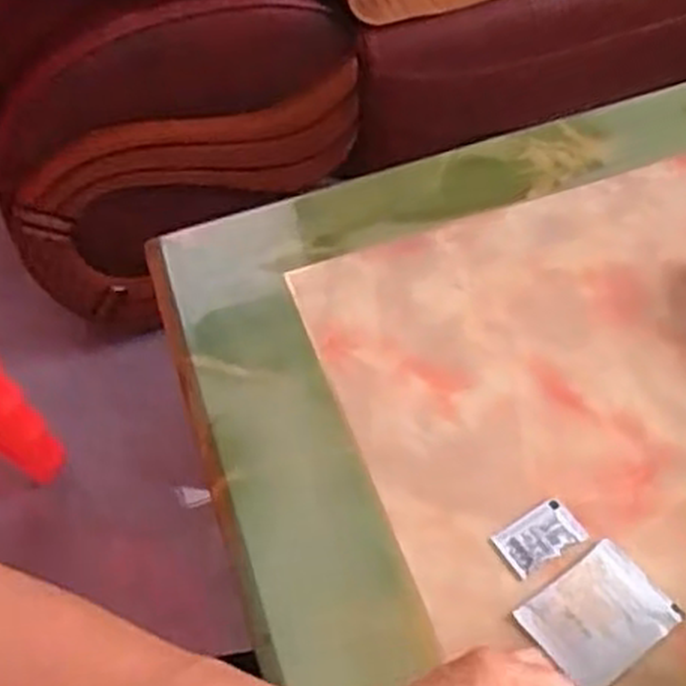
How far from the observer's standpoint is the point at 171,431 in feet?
4.137

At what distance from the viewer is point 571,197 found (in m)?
0.756

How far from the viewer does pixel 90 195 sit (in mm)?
1168

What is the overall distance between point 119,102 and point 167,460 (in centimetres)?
47.0

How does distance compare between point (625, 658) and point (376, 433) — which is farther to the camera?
point (376, 433)

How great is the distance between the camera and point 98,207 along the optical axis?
117.8 cm

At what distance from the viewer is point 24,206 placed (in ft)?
3.786

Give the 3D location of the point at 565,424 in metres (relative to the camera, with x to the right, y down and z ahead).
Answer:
(0.153, 0.055, 0.612)

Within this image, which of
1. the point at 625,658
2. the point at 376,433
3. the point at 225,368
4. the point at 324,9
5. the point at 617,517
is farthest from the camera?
the point at 324,9

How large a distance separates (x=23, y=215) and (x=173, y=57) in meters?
0.273

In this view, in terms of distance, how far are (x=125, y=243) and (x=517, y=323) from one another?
2.279ft

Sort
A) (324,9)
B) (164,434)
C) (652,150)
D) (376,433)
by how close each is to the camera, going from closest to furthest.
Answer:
(376,433), (652,150), (324,9), (164,434)

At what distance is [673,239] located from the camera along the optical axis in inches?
27.79

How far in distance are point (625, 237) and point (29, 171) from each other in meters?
0.778

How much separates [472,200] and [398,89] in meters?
0.426

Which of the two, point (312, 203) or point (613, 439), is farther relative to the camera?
point (312, 203)

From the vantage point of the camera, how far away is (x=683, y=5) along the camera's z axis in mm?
1185

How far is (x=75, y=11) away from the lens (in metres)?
1.064

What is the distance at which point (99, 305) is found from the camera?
128.6 centimetres

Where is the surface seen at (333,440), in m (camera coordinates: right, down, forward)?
(-0.005, 0.066, 0.622)

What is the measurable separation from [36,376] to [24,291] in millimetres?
357

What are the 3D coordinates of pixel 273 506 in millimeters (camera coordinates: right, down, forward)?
(-44, 108, 606)

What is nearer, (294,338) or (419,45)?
(294,338)
